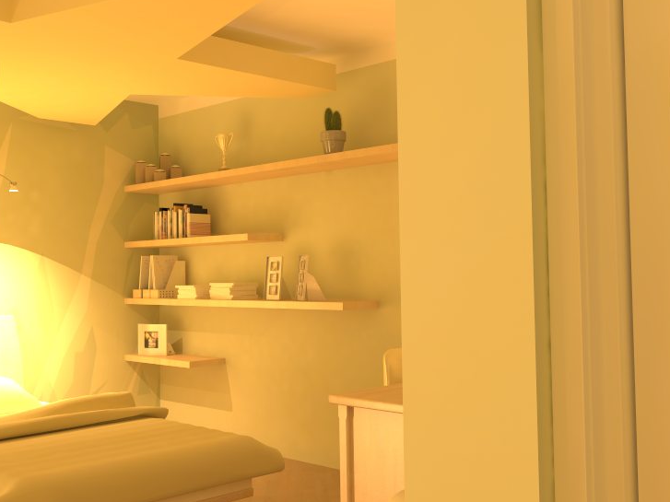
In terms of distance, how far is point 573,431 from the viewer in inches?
66.8

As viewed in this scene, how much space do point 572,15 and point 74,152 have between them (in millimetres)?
4403

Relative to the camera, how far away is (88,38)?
11.3ft

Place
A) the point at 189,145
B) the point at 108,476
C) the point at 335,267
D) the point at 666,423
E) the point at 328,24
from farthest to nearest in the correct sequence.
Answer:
the point at 189,145 → the point at 335,267 → the point at 328,24 → the point at 108,476 → the point at 666,423

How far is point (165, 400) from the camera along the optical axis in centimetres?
590

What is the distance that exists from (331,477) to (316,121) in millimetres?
2065

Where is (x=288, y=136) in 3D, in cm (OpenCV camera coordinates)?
(-29, -71, 505)

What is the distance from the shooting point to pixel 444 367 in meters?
1.84

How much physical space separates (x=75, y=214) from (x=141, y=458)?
9.05 feet

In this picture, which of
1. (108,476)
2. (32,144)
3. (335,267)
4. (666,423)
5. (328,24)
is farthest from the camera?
(32,144)

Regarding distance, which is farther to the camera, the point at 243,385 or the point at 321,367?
the point at 243,385

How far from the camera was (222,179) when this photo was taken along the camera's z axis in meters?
5.12

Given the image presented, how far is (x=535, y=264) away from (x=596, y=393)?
292 mm

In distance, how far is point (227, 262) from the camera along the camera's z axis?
5.44 m

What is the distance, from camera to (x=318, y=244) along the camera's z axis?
16.0ft

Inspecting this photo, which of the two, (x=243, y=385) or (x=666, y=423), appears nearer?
(x=666, y=423)

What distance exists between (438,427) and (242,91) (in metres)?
3.07

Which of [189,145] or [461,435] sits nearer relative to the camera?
[461,435]

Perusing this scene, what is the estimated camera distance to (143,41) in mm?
3523

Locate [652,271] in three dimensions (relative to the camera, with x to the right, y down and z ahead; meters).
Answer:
(0.65, 0.04, 1.72)

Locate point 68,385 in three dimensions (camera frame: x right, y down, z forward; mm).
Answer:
(-1787, 904, 5399)

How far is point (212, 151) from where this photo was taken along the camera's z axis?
556 centimetres

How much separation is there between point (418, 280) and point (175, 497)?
5.99 ft
